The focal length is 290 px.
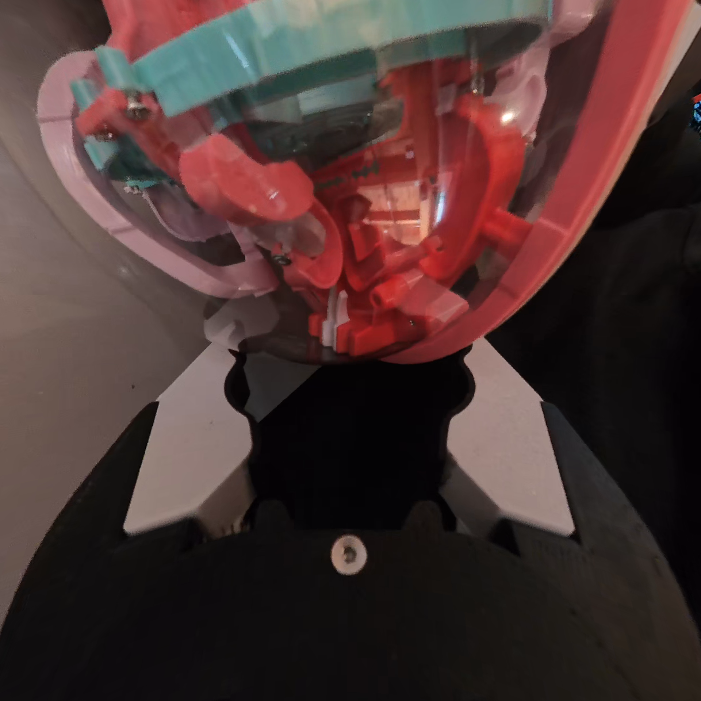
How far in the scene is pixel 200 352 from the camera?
0.16 m

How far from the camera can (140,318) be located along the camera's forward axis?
0.14m

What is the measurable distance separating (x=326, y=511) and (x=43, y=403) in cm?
16.9

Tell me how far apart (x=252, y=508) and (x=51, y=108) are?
15.8cm

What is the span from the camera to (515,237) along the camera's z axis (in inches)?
2.52

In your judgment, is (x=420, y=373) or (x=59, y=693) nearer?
(x=59, y=693)

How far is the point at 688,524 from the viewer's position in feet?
0.45

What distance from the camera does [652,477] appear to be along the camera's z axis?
5.74 inches

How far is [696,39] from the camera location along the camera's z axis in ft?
0.34

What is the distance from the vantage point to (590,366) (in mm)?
172

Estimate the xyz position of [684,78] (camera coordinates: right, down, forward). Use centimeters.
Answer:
(12.0, -9.8, 10.6)

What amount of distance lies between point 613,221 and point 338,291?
301 mm

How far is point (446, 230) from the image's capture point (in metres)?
0.07

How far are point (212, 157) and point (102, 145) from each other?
0.03 meters

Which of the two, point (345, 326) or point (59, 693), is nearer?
point (59, 693)

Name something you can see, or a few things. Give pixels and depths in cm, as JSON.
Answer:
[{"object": "maze ball", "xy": [341, 190], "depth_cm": 6.5}]

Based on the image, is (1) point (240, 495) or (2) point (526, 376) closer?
(1) point (240, 495)

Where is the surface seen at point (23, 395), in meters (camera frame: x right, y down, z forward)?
(-0.134, 0.018, 0.121)
